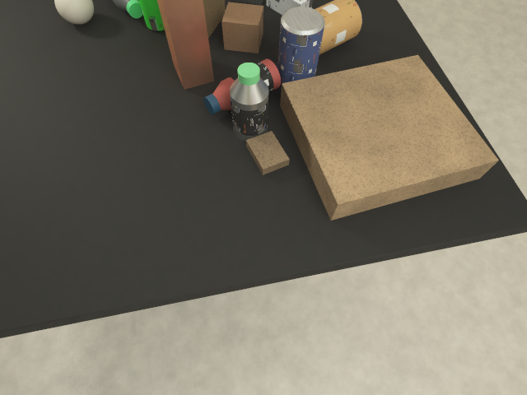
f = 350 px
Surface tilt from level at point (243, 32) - 90°
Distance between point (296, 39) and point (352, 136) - 166 mm
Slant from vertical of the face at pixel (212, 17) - 0°
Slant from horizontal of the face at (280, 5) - 90°
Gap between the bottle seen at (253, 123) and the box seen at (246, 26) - 153 mm
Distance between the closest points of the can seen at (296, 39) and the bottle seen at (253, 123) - 72 mm
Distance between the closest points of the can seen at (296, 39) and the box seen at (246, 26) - 66 mm
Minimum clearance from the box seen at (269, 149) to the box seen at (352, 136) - 26 mm
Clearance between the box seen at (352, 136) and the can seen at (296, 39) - 13 mm
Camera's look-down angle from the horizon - 61°
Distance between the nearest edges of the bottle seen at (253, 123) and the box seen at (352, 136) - 34 mm
